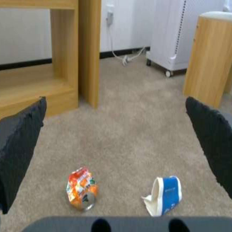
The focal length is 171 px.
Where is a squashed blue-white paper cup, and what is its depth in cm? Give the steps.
Location: (165, 194)
Edge pixels: (145, 207), (179, 181)
Apparent size = sqrt((179 - 145)^2 + (207 - 181)^2) = 43 px
Actual size: about 13.0 cm
Distance from the camera = focal length * actual size / apparent size = 171 * 13.0 / 43 = 51.7 cm
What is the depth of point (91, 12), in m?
0.829
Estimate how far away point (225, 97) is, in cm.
122.8
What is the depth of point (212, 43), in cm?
102.4
